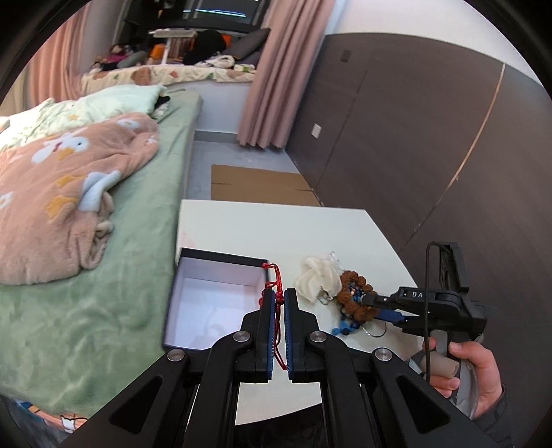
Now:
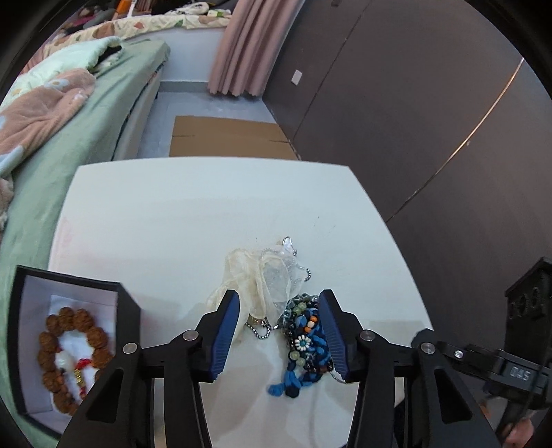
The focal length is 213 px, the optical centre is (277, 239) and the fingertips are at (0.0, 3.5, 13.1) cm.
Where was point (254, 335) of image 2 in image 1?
[320, 302]
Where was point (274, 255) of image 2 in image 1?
[329, 260]
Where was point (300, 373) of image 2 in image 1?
[348, 322]
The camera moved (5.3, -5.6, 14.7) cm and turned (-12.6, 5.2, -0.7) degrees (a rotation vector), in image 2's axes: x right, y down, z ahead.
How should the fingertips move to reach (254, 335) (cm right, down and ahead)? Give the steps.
In image 1: (320, 302)
Lens distortion: small
Corrected for the turn = (320, 302) rotated by (12.6, -5.2, 0.7) degrees = (298, 253)
Parallax in y = 253 - 335 = -82 px
Pixels from centre = 253 - 239 = 14 px
Depth = (focal length × move down - pixels from centre × move ahead) / parallax = (213 × (-5.6) - 14 × 14.7) / (-82) = (-1192.8 - 205.8) / (-82) = -1398.6 / (-82) = 17.1 cm
Right of the camera ≈ -2.0 cm
Down from the camera ≈ 8.4 cm
From the fingertips = (right, down, depth) - fingertips = (-2.0, 8.4, 17.1) - (0.0, 3.5, 13.1) = (-2.0, 4.9, 4.0) cm
Is that point where the fingertips would close? no
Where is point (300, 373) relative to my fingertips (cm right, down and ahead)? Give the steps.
In image 1: (348, 322)
Lens distortion: too large to triangulate
Depth ≈ 15.6 cm
Right of the camera ≈ 1.9 cm
Down from the camera ≈ 11.5 cm
From the fingertips = (right, down, depth) - fingertips = (1.9, 11.5, 15.6) - (0.0, 3.5, 13.1) = (1.9, 8.0, 2.5) cm
Is that point where the fingertips would close? no
